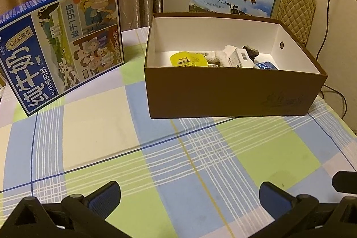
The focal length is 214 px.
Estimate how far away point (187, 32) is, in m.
0.51
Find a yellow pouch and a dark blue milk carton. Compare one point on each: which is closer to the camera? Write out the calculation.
Yellow pouch: at (187, 60), depth ≈ 44.3 cm
Dark blue milk carton: at (58, 44), depth ≈ 34.2 cm
Comparison: 34.2 < 44.3
Answer: dark blue milk carton
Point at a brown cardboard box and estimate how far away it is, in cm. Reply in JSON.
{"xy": [232, 96], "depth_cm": 37.1}
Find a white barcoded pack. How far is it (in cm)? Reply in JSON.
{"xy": [238, 57], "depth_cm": 44.1}
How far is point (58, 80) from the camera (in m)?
0.39
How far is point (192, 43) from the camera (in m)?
0.54
